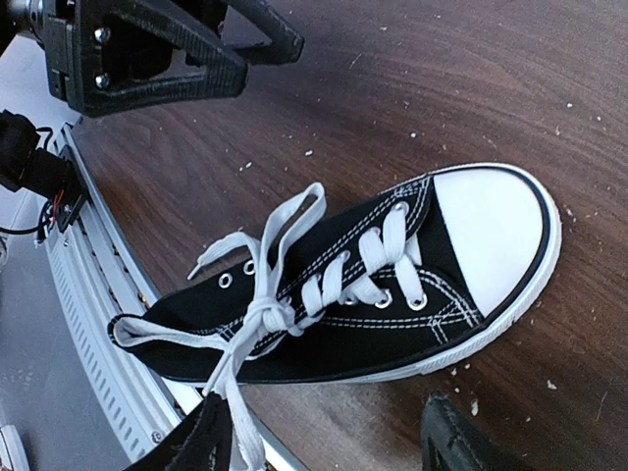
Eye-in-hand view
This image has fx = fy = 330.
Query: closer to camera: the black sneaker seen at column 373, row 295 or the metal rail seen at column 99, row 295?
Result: It looks like the black sneaker is nearer.
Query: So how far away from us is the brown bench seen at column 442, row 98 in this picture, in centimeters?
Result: Around 19.8 centimeters.
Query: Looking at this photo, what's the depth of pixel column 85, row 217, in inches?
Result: Close to 13.4 inches.
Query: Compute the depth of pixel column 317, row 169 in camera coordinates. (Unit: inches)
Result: That's 8.6 inches.
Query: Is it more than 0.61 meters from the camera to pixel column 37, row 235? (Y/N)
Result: N
